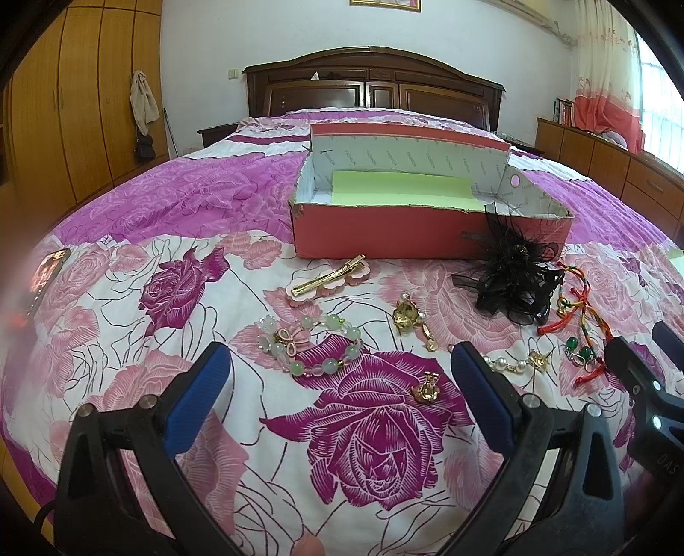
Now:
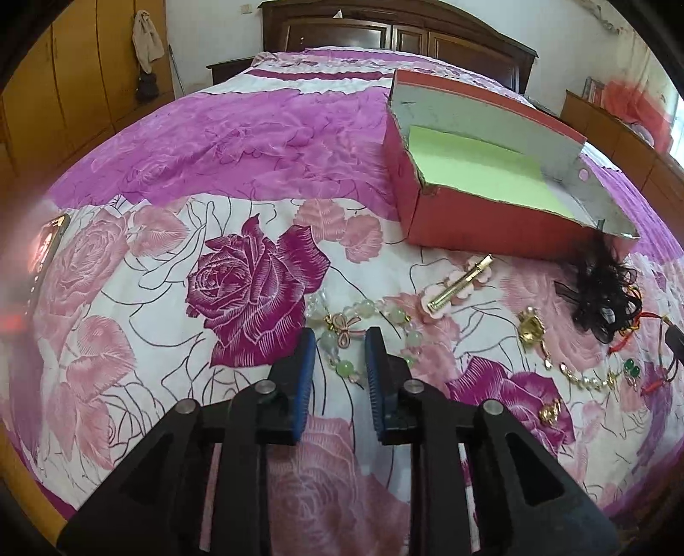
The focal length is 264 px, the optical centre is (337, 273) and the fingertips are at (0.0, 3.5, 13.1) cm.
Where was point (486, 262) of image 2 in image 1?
[356, 260]
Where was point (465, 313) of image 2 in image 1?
[333, 302]
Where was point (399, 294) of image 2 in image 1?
[276, 288]
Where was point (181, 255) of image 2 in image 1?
[142, 272]
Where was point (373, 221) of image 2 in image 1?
[276, 244]
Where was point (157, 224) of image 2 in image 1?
[130, 253]
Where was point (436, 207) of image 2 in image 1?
[307, 223]
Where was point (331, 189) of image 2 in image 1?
[249, 226]
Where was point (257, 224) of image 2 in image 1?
[194, 252]
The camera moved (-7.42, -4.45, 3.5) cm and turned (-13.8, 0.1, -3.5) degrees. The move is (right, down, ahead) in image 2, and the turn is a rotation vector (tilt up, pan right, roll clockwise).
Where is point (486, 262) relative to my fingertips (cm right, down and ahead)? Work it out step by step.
Match in image 1: (356, 260)
Lens distortion: too large to triangulate
Depth by eye ≈ 14.6 cm
Right of the camera ≈ 9.3 cm
Down from the camera ≈ -0.7 cm
From the fingertips = (right, down, depth) - fingertips = (9.3, -0.7, 14.6) - (0.0, 3.5, 13.1) = (9.3, -4.2, 1.5) cm
Would the fingertips close on that exact spot? no
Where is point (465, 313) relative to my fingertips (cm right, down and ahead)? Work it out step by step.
Match in image 1: (333, 302)
Lens distortion: too large to triangulate
Depth by eye ≈ 13.3 cm
Right of the camera ≈ 7.1 cm
Down from the camera ≈ 2.2 cm
From the fingertips = (right, down, depth) - fingertips = (7.1, 2.2, 13.3) - (0.0, 3.5, 13.1) = (7.1, -1.3, 0.2) cm
Would the fingertips close on that exact spot? no
